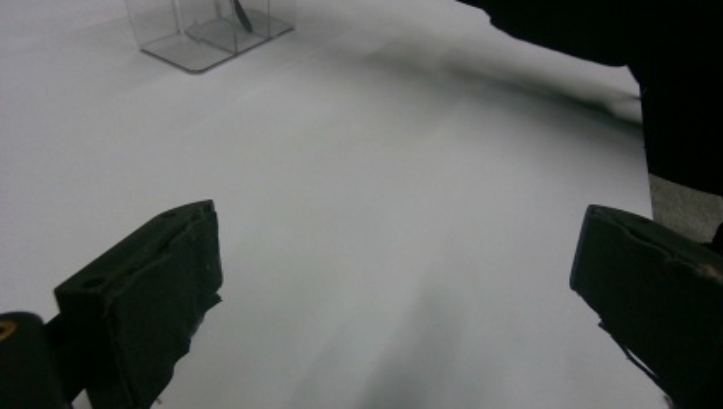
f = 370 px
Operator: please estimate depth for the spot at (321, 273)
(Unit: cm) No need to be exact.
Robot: 17 cm.
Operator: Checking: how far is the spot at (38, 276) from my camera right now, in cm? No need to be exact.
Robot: 15 cm.
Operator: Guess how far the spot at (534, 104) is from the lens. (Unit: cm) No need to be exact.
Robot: 32 cm.
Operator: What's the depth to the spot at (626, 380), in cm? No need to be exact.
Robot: 16 cm.
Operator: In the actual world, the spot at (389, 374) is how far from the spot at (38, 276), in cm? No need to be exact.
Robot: 14 cm.
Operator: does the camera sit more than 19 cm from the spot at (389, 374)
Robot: No.
